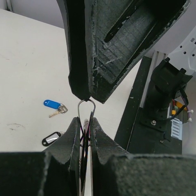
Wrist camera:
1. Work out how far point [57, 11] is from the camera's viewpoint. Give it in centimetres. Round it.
I'd say 75 centimetres.
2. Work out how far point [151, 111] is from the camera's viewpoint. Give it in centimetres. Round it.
I'd say 52 centimetres.
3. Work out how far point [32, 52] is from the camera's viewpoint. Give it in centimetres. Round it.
I'd say 61 centimetres.
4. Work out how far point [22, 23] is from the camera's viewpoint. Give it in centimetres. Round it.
I'd say 73 centimetres.
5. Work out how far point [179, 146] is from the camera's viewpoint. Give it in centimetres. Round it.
I'd say 46 centimetres.
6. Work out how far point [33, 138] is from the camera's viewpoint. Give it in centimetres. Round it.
I'd say 40 centimetres.
